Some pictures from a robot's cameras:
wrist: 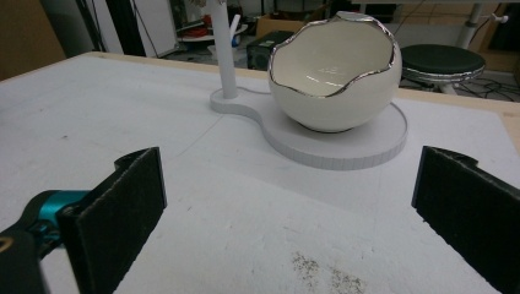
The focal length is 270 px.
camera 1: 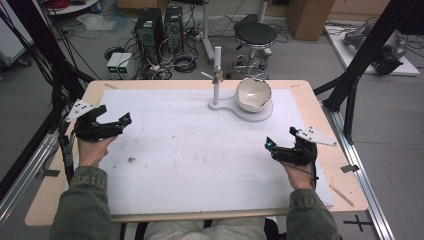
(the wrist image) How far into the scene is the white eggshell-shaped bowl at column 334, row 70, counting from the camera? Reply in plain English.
About 0.312 m.

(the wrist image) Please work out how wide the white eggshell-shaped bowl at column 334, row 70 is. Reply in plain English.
roughly 0.123 m

